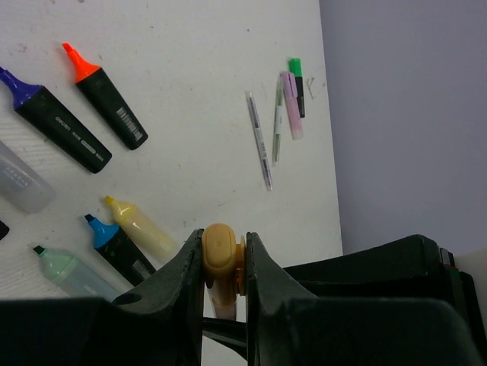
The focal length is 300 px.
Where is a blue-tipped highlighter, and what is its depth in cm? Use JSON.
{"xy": [34, 102], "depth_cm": 21.0}
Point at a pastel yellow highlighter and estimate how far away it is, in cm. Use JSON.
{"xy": [144, 232], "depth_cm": 28.4}
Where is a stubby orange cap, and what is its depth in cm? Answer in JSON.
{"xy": [84, 68], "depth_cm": 24.1}
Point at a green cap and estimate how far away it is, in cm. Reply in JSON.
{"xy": [294, 62], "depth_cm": 52.5}
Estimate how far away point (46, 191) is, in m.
0.22
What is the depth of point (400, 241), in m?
0.14
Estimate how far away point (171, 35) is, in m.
0.33
